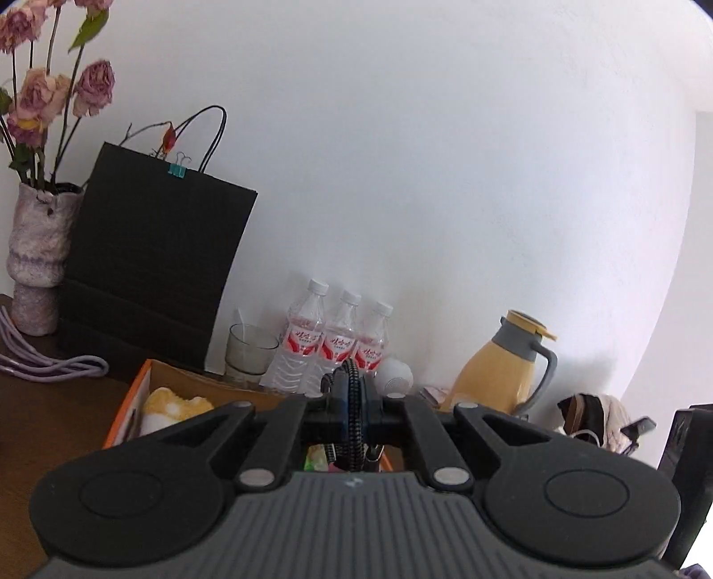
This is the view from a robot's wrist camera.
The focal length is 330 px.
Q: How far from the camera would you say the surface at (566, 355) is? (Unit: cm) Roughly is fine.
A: 87
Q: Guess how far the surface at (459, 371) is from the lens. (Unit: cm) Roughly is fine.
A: 74
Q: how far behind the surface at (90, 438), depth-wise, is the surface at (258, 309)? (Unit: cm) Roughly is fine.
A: 29
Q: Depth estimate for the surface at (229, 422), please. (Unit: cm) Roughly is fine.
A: 9
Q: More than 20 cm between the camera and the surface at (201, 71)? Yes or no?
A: Yes.
